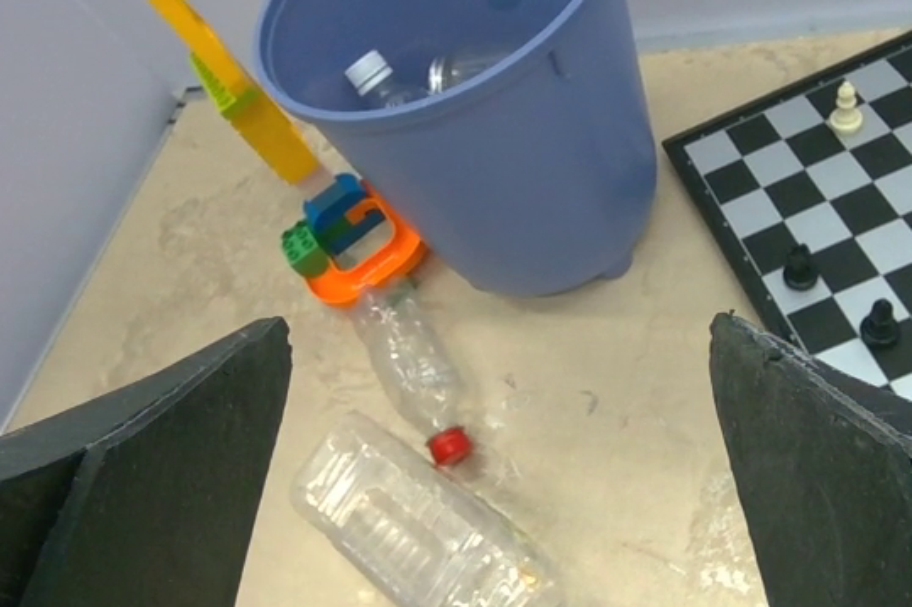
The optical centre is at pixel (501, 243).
Operator: the fingertips are the origin. camera axes are x right, y up, z backward. where is the bottle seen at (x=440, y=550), in m?
Robot: [-0.036, -0.165, -0.307]
